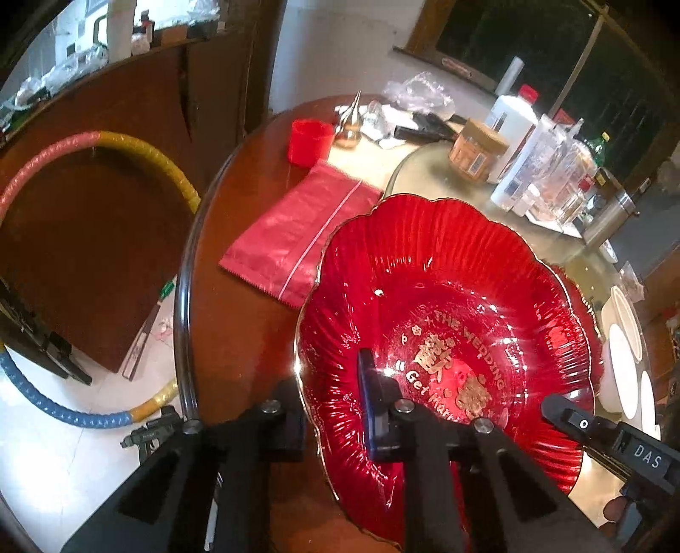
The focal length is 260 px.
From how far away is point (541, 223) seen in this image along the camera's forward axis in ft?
1.240

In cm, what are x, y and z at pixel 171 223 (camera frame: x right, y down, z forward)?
(-64.8, -25.0, 85.3)

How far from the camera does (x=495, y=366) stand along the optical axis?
0.552 feet

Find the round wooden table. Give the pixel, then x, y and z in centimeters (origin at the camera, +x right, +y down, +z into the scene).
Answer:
(238, 340), at (-7.3, 3.9, 18.1)

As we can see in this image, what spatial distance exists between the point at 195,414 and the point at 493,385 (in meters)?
0.213

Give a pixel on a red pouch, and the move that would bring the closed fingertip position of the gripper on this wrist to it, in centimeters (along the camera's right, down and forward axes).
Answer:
(298,238), offset (-3.4, -7.8, 9.4)

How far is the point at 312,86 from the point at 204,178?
91.9cm

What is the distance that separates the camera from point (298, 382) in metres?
0.094

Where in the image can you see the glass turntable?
(429, 170)

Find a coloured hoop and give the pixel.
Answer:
[106,138]

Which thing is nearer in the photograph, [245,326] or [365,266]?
[365,266]

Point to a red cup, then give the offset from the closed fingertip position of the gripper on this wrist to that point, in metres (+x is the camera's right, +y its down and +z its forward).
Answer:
(308,143), offset (-0.034, -0.209, 0.149)

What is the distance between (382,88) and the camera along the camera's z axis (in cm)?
119.8

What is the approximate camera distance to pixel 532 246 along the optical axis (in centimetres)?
37.2

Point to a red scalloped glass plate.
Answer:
(446,272)

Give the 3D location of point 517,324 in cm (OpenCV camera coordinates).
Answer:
(14.8, 3.0, 17.8)

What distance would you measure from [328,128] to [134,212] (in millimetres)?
748

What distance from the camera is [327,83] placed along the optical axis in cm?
126.1

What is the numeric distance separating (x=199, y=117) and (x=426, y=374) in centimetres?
122.1

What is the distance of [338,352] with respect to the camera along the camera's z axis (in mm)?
133

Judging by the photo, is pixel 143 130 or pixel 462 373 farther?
pixel 143 130

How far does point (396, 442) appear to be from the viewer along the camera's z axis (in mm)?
67

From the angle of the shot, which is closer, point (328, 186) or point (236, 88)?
point (328, 186)
